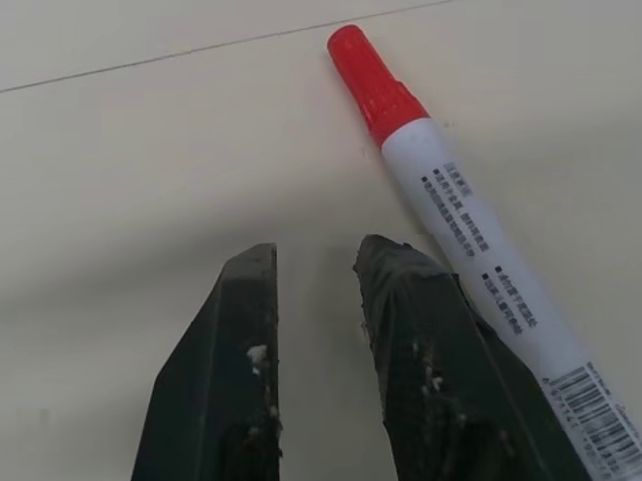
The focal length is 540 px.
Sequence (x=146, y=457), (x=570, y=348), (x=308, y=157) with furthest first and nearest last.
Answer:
1. (x=308, y=157)
2. (x=570, y=348)
3. (x=146, y=457)

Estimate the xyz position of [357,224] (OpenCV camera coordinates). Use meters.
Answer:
(0.008, -0.004, 0.122)

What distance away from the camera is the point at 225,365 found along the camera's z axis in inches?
2.50

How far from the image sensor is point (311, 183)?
0.13 m

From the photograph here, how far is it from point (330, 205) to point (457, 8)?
2.67 inches

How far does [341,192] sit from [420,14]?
0.06 m

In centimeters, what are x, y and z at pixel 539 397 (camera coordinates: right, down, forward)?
(2.5, 1.8, 6.5)

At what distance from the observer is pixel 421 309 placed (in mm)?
72

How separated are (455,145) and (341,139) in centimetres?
2.7

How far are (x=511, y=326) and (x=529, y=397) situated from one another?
1.80 inches

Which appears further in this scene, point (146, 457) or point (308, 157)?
point (308, 157)

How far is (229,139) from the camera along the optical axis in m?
0.13

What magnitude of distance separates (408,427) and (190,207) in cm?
7.4

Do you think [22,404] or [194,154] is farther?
[194,154]

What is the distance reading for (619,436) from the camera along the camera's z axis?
0.330 ft

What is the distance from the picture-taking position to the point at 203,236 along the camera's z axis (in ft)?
0.40

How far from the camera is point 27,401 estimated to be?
109mm

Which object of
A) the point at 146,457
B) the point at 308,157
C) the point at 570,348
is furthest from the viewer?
the point at 308,157

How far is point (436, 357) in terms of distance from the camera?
6.7cm

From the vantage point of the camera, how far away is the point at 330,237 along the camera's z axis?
12.0 centimetres

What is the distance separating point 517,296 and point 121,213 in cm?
8.9

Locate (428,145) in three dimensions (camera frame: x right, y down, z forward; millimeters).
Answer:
(23, -21, 120)

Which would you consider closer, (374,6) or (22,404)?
(22,404)
